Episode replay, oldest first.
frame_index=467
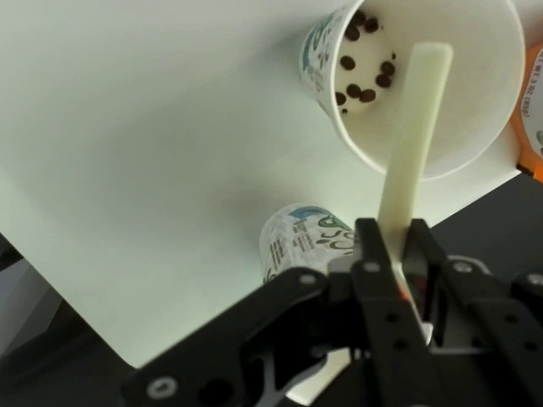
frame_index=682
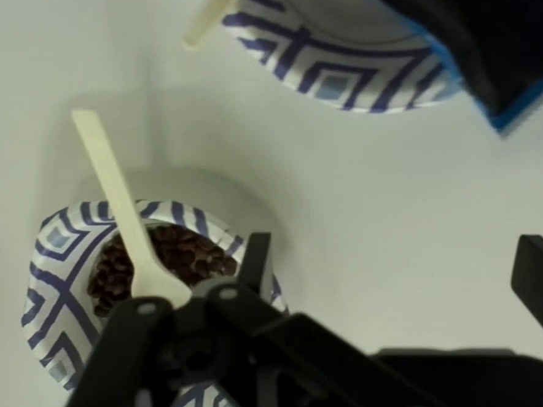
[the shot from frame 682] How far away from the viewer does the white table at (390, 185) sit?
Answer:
Depth: 22.9 centimeters.
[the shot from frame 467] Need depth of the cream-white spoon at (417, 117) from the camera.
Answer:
I'd estimate 14.0 centimeters.
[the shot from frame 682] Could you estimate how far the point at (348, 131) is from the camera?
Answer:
About 22.2 centimeters from the camera.
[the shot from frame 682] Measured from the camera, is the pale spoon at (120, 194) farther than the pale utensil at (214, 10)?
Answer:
yes
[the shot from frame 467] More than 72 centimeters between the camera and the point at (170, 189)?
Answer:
no
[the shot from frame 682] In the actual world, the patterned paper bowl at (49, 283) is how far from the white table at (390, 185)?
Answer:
19.3 centimeters
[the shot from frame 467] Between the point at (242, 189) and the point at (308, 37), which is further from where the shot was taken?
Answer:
The point at (242, 189) is more distant.
